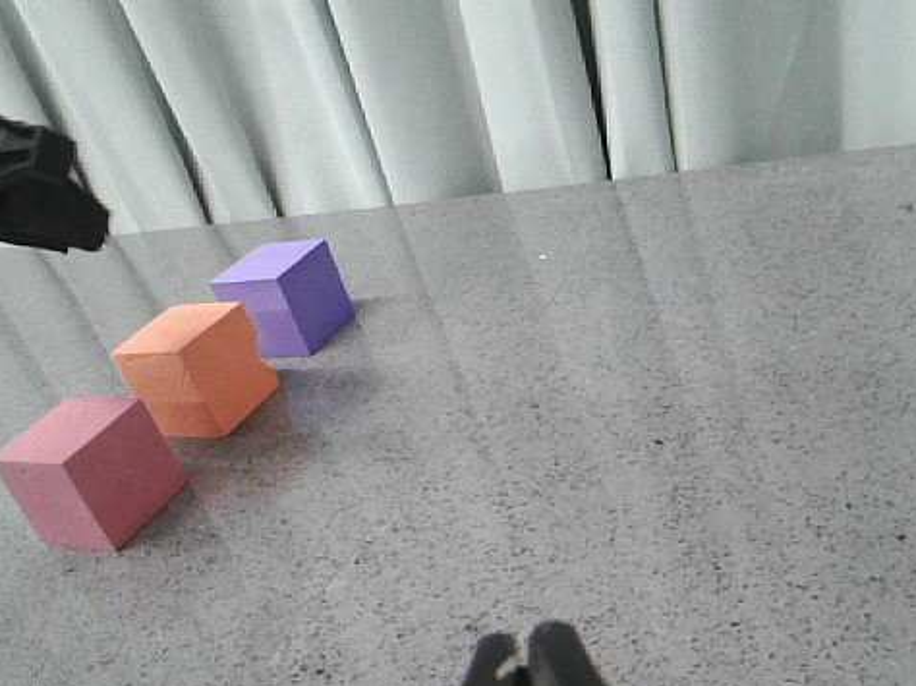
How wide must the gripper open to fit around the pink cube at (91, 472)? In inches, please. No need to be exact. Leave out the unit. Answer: 3
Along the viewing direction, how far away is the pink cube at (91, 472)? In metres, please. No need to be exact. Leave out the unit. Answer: 0.48
